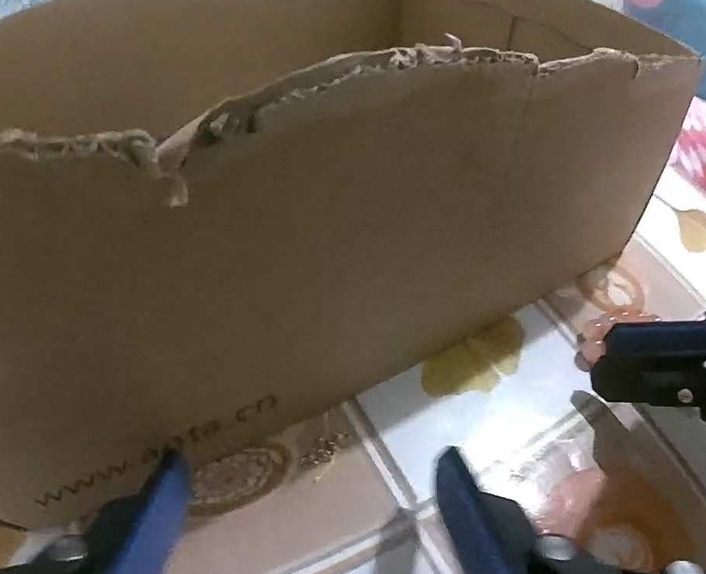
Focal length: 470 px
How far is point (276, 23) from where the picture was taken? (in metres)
approx. 0.258 meters

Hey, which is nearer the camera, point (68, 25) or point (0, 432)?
point (0, 432)

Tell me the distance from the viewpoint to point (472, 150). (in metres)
approx. 0.098 meters

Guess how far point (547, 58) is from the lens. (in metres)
approx. 0.216 meters

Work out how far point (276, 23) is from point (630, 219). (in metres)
approx. 0.226 meters

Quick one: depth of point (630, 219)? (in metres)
approx. 0.195 meters

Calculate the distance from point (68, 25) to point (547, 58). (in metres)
approx. 0.251 meters

